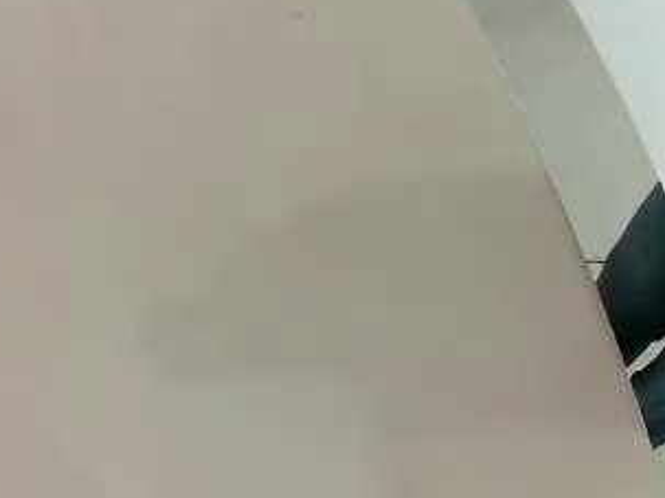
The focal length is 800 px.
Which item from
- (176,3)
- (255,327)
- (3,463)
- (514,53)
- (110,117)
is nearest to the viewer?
(3,463)

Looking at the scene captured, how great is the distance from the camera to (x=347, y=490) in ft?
1.77

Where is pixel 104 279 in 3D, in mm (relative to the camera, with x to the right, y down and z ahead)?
(-174, 23, 581)

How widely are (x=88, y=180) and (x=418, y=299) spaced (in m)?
0.28

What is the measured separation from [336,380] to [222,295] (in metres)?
0.11

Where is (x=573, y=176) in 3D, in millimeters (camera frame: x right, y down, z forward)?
(616, -188, 1934)

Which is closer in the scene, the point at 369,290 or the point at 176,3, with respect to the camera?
the point at 369,290

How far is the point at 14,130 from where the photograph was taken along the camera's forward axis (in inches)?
24.86

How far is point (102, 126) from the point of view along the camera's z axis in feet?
2.13

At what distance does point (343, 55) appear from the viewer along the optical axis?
0.73m

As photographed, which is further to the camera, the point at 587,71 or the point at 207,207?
the point at 587,71

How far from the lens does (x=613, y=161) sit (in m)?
1.99

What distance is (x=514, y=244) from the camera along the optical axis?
2.184 ft

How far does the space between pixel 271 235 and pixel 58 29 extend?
0.30 metres

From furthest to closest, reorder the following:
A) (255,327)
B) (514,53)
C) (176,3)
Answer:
(514,53), (176,3), (255,327)

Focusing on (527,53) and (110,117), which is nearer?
(110,117)

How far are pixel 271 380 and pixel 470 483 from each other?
16.8 cm

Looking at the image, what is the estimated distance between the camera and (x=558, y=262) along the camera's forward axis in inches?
26.24

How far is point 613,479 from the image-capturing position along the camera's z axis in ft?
1.90

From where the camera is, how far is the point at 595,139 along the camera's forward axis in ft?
6.62

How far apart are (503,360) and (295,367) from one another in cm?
16.8

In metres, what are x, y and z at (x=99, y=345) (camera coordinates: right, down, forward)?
(-0.170, 0.070, 0.555)

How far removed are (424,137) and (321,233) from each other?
0.478 feet
